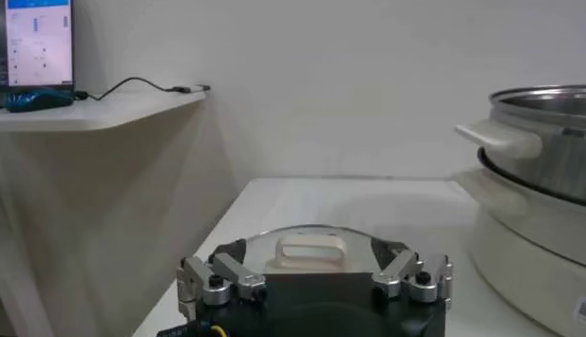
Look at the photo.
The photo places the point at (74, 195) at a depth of 34.7 inches.
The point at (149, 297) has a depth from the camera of 37.4 inches.
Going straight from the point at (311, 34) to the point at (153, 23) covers 14.3 inches.
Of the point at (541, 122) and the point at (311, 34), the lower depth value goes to the point at (541, 122).
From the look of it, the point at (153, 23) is 27.9 inches from the camera.
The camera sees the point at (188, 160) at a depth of 31.1 inches.
